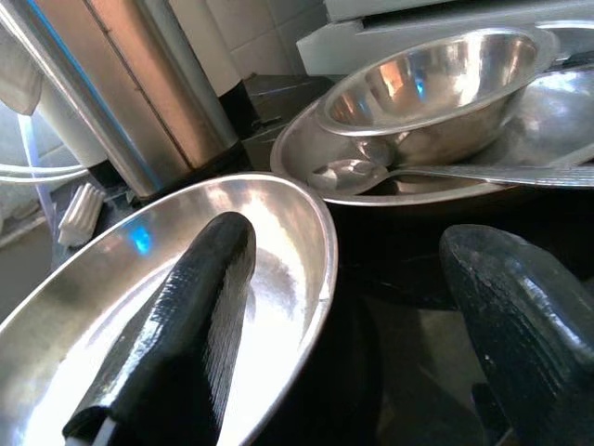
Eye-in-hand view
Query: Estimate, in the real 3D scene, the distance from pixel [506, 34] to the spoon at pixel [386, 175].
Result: 0.102 m
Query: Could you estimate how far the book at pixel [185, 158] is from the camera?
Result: There isn't a book in this view.
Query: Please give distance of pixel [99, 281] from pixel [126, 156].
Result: 0.135 m
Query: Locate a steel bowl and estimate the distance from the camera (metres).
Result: [436, 78], 0.221 m
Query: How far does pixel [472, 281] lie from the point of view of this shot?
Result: 0.079 m
